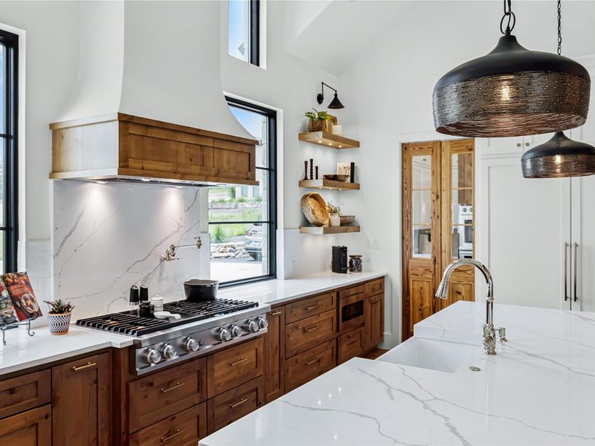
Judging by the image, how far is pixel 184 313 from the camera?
3.00 meters

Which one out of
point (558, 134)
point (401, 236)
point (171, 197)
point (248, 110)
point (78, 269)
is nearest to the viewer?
point (558, 134)

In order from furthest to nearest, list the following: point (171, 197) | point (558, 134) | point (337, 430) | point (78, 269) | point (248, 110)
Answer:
point (248, 110) > point (171, 197) > point (78, 269) > point (558, 134) > point (337, 430)

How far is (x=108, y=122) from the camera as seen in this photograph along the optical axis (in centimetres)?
257

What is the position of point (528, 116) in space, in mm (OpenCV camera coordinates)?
(618, -286, 1339)

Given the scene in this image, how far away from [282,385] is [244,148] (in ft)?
5.83

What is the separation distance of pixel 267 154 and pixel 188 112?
64.5 inches

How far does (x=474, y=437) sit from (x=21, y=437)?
182cm

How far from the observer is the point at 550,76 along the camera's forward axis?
3.82 ft

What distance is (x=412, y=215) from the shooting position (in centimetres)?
521

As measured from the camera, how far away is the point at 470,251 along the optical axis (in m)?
4.88

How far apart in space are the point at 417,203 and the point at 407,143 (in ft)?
2.07

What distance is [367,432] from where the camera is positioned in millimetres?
1349

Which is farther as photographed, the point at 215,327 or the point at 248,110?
the point at 248,110

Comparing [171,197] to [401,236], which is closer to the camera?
[171,197]

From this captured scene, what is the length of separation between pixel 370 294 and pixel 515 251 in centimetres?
139

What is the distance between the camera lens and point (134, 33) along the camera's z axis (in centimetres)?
272

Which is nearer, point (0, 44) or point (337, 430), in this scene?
point (337, 430)

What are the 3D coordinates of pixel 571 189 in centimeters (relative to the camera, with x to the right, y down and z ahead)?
(223, -27, 407)

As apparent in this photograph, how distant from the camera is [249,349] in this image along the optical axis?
3227 millimetres

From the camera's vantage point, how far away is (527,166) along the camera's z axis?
8.21 feet

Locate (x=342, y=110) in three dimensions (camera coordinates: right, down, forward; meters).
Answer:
(0.49, -1.24, 5.48)

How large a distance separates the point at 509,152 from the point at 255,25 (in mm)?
2468
